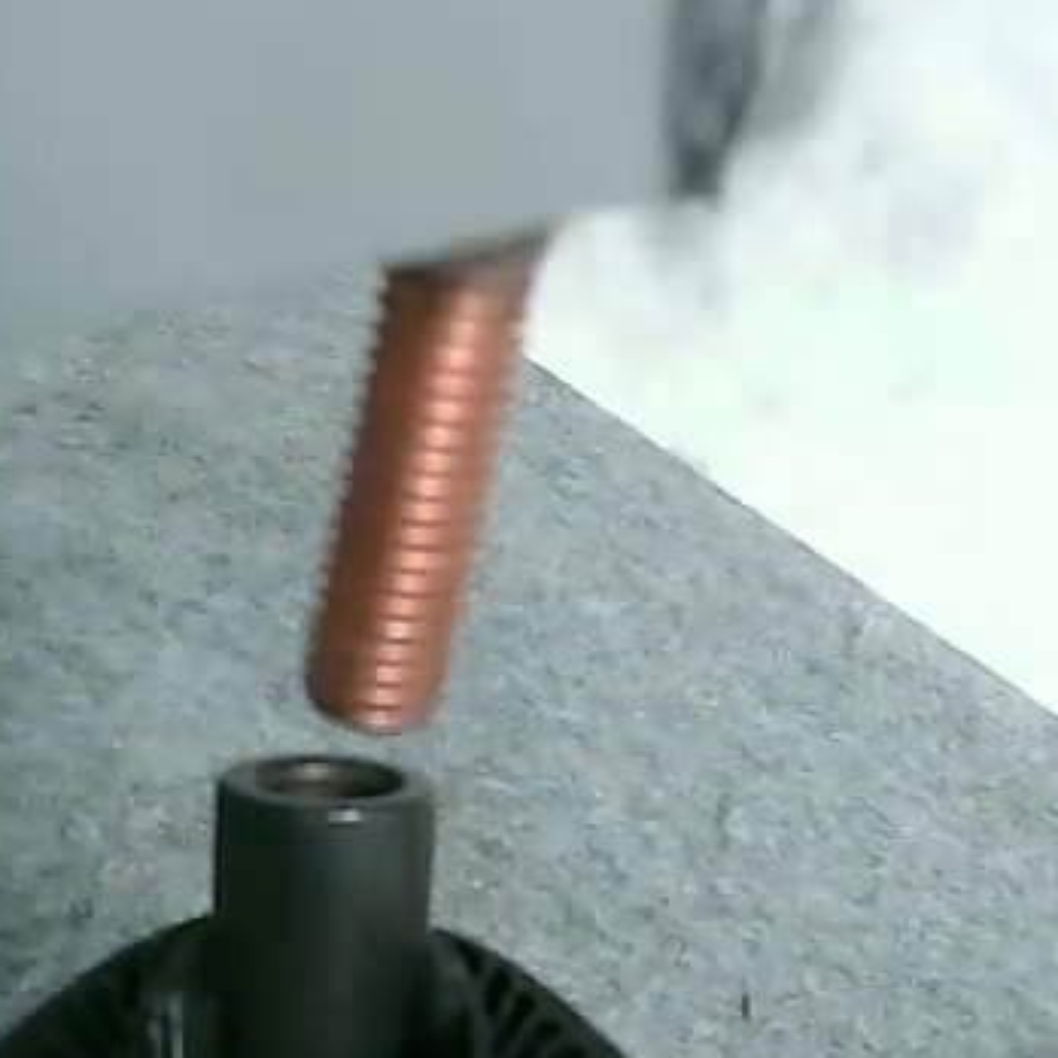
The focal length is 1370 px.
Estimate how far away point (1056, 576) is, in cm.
43.0
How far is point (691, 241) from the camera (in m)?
0.456
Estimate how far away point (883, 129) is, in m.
0.412
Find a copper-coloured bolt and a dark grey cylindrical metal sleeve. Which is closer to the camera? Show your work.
Copper-coloured bolt: pixel (390, 509), depth: about 7.5 cm
Dark grey cylindrical metal sleeve: pixel (314, 943), depth: about 10.8 cm
Depths: 7.5 < 10.8
Closer to the camera: copper-coloured bolt
